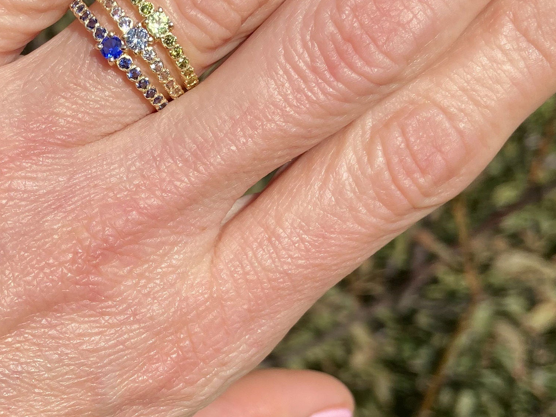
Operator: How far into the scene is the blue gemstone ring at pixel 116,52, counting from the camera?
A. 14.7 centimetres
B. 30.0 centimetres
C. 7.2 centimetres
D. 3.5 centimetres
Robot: A
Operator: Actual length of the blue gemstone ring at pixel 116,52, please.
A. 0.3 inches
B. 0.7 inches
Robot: B
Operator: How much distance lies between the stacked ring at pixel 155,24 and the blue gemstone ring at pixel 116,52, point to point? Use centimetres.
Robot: 0.6 centimetres
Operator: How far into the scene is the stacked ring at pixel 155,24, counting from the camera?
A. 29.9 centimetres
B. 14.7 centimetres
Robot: B
